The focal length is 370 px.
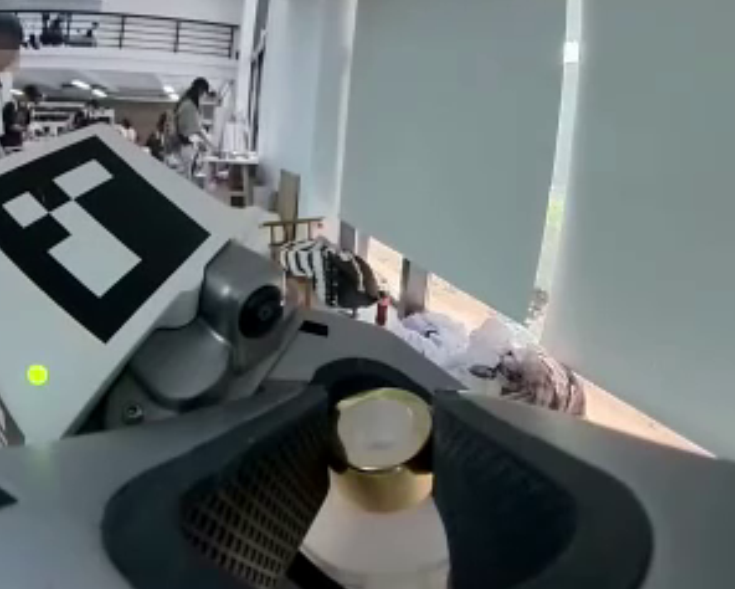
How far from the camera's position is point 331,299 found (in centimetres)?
166.4

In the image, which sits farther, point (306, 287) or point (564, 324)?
point (306, 287)

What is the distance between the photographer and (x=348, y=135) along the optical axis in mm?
2320

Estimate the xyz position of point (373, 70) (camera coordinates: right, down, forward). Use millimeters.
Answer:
(29, -1280, 1905)

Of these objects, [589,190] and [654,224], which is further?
[589,190]

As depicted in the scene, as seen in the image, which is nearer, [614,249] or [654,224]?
[654,224]

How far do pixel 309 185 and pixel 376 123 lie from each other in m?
0.79

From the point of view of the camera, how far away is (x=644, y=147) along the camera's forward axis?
2.393 ft

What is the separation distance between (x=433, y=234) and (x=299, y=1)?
2493mm

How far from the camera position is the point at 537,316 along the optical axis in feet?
3.76

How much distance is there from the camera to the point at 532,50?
3.114 feet

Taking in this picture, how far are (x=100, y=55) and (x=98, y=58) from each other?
0.06 m

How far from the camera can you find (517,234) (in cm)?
116.7

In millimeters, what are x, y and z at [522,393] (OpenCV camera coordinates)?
(439, 297, 1048)

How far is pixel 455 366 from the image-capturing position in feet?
4.10

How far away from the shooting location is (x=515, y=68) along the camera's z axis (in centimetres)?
103.1

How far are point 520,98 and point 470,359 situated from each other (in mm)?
871
